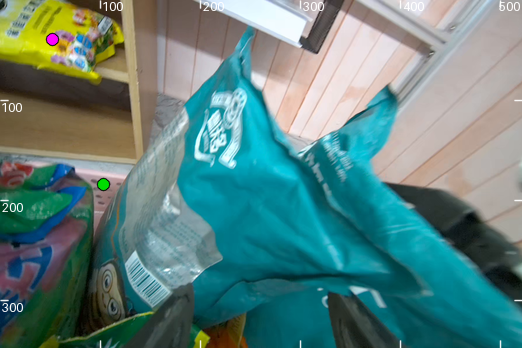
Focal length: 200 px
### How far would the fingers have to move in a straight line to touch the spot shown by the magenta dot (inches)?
The fingertips are 12.4 inches from the spot shown by the magenta dot.

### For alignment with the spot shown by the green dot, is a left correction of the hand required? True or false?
True

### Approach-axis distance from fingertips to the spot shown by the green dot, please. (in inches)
The spot shown by the green dot: 7.0 inches.

